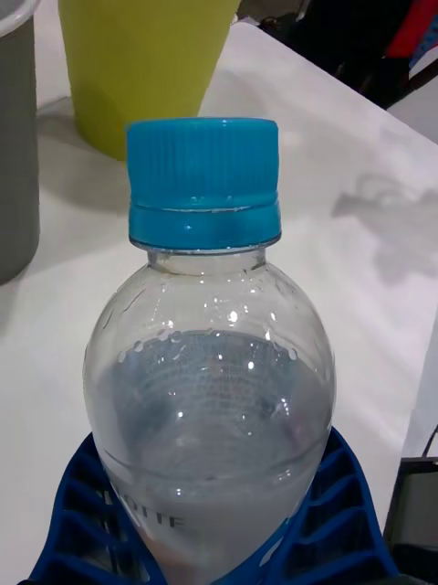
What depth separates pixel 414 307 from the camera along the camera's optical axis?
49.3 centimetres

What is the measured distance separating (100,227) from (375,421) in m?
0.37

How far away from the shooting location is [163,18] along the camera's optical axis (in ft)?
1.05

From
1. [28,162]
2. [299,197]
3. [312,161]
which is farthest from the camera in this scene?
[312,161]

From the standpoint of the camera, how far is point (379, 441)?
0.37 meters

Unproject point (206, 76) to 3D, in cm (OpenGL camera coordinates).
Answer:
(-1.3, 25.1, -41.0)

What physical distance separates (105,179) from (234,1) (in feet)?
0.77

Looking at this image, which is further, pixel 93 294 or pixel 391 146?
pixel 391 146

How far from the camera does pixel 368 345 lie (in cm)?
43.6

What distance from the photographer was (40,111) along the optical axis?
476 millimetres

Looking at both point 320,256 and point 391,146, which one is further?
point 391,146

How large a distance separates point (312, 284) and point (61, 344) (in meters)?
0.30

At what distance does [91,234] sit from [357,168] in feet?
1.55

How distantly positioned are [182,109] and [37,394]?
0.35 meters

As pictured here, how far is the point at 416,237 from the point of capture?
1.890 feet

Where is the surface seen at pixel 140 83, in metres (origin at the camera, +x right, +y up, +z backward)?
(-0.082, 0.223, -0.376)

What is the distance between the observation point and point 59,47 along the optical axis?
22.05 inches

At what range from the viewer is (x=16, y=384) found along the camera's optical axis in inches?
11.95

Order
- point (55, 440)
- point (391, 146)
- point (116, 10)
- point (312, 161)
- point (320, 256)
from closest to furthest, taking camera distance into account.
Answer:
1. point (55, 440)
2. point (116, 10)
3. point (320, 256)
4. point (312, 161)
5. point (391, 146)

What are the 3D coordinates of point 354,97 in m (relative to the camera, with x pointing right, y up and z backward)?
(0.294, 0.424, -0.765)

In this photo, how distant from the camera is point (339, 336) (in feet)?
1.41

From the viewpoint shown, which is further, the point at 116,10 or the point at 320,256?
the point at 320,256

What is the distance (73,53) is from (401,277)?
1.639 ft
